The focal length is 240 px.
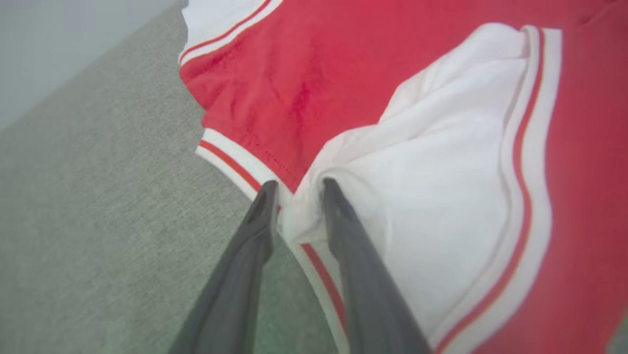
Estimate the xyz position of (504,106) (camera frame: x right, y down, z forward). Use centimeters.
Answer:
(9.2, -3.1, 11.4)

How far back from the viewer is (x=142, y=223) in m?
0.129

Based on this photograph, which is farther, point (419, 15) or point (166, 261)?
point (419, 15)

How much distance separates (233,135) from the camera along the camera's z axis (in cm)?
13.1

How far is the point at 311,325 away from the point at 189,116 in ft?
0.450

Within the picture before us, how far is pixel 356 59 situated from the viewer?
143mm

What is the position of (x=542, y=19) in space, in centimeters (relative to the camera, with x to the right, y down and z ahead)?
(12.7, -8.4, 12.7)

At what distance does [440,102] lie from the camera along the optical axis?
118 mm

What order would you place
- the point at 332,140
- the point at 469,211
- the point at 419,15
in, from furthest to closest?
the point at 419,15 → the point at 332,140 → the point at 469,211

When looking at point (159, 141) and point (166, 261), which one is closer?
point (166, 261)

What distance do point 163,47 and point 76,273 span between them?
174 millimetres

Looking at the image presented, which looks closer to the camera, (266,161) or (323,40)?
(266,161)

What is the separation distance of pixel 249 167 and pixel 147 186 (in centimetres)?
6.5

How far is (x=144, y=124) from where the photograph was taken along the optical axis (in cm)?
15.9

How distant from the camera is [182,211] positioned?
12.7 centimetres

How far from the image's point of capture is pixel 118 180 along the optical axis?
0.475 feet

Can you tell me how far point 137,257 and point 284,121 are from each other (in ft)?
0.344

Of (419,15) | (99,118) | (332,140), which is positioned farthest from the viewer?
(99,118)

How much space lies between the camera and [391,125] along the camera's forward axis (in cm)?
11.9

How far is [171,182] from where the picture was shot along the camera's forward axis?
5.33 inches

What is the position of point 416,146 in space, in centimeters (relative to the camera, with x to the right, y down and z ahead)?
(4.8, -1.1, 11.3)
